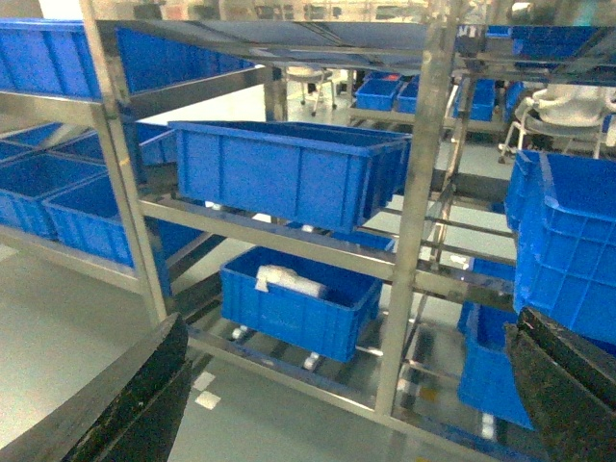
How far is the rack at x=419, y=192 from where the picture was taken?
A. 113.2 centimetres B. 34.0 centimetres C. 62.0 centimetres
C. 62.0 centimetres
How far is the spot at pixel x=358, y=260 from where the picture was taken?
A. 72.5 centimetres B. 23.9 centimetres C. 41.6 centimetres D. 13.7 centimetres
A. 72.5 centimetres
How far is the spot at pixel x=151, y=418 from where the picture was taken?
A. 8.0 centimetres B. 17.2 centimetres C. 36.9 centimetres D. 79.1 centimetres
A. 8.0 centimetres
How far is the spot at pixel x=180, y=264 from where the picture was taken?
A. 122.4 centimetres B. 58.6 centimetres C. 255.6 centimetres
A. 122.4 centimetres
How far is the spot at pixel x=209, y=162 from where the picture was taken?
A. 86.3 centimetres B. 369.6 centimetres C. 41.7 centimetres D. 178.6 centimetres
A. 86.3 centimetres
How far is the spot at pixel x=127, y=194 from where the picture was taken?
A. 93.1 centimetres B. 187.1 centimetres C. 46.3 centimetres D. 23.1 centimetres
A. 93.1 centimetres
